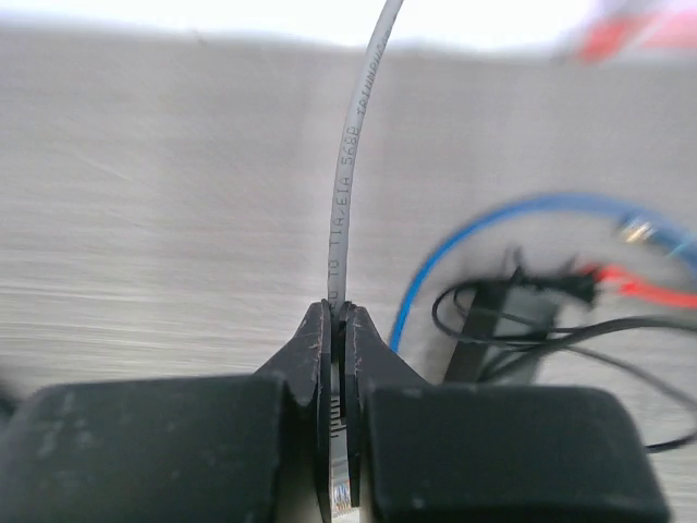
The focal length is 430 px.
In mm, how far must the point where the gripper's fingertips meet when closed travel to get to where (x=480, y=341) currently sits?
133

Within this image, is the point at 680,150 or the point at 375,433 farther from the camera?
the point at 680,150

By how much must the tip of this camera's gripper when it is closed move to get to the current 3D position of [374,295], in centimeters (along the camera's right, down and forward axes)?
(2.0, 0.7, 16.2)

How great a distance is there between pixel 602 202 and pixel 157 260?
328mm

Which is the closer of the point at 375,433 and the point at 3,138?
the point at 375,433

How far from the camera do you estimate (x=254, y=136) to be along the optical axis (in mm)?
312

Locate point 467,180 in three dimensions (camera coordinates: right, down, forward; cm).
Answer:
(8.5, -5.8, 30.8)

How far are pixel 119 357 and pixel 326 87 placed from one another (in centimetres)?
25.3

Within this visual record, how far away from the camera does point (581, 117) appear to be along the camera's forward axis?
0.30 metres

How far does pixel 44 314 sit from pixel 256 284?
0.16 metres

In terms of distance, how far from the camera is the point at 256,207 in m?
0.31

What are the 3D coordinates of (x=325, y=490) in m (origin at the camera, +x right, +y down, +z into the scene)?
(-0.004, 0.040, 0.073)

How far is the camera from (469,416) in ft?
0.11

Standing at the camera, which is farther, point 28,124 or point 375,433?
point 28,124

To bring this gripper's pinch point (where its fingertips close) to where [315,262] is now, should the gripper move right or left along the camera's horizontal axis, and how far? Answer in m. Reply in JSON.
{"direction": "left", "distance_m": 0.023}

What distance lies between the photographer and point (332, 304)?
0.14 m

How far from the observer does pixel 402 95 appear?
1.011ft

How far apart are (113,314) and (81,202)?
0.287 ft

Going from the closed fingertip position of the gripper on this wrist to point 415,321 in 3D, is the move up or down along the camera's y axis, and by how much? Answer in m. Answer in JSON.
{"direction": "down", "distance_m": 0.026}

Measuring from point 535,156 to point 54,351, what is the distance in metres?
0.39

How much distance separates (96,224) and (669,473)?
45.9 centimetres

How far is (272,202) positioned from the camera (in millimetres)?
312

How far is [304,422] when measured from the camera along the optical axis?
46 mm

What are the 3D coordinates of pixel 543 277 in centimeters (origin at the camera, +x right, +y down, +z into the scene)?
(14.0, 1.2, 30.7)

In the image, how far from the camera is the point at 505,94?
12.04 inches
